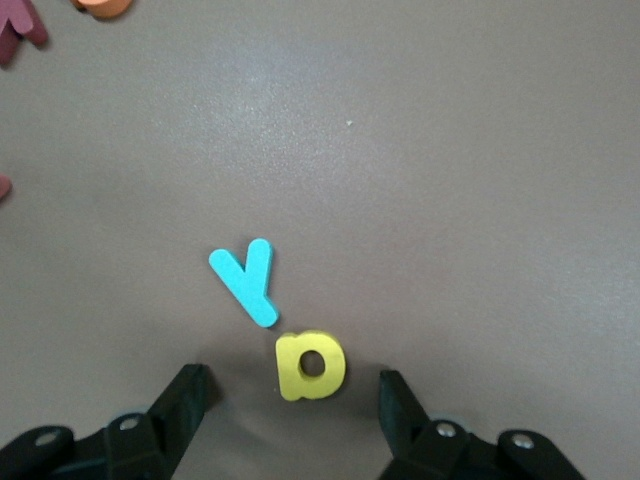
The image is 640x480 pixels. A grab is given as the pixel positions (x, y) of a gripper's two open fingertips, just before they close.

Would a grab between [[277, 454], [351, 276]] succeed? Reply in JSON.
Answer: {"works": true}

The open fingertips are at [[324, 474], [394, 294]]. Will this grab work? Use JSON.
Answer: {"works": false, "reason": "slips"}

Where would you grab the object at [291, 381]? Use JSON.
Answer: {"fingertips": [[252, 371], [373, 351]]}

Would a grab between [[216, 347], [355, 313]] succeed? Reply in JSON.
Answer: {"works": false, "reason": "slips"}

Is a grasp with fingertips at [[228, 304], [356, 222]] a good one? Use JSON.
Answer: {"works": false, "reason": "slips"}

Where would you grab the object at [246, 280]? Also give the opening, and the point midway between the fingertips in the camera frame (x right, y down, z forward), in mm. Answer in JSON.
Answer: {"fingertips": [[176, 302], [323, 261]], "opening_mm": 60, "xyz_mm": [-28, 16, 151]}

